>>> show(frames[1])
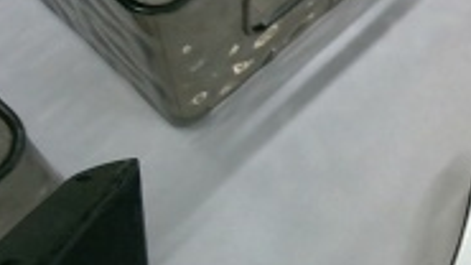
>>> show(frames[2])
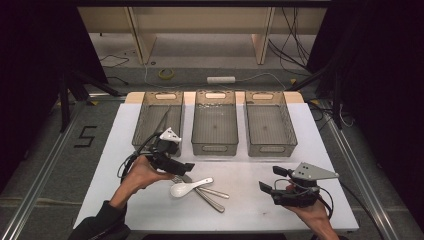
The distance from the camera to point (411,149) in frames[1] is 21 centimetres.
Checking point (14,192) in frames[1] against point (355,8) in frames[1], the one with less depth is point (14,192) in frames[1].
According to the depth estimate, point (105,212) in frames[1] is 8 centimetres from the camera.
